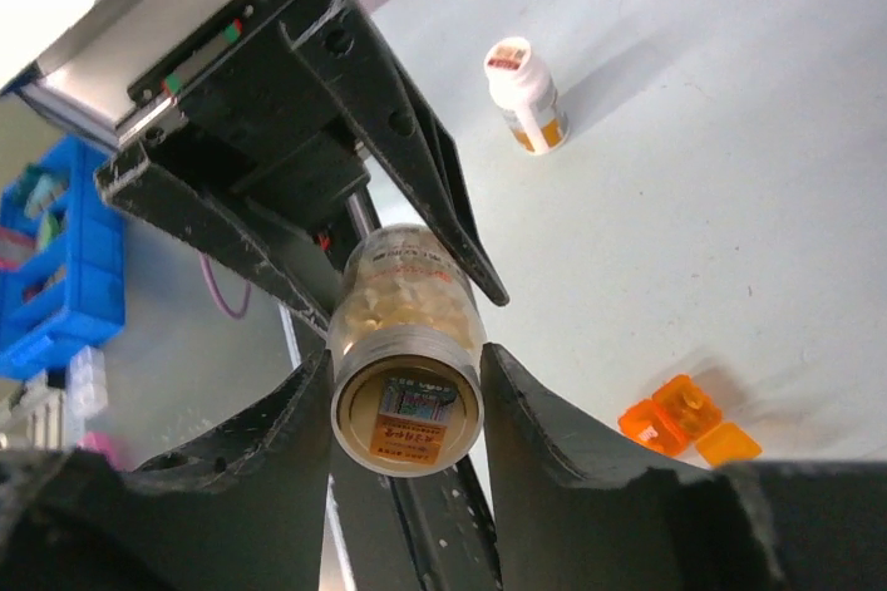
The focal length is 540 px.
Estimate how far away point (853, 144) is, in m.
0.380
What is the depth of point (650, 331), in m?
0.405
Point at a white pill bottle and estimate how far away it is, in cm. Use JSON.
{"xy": [523, 92], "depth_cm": 43.2}
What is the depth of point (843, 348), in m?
0.344
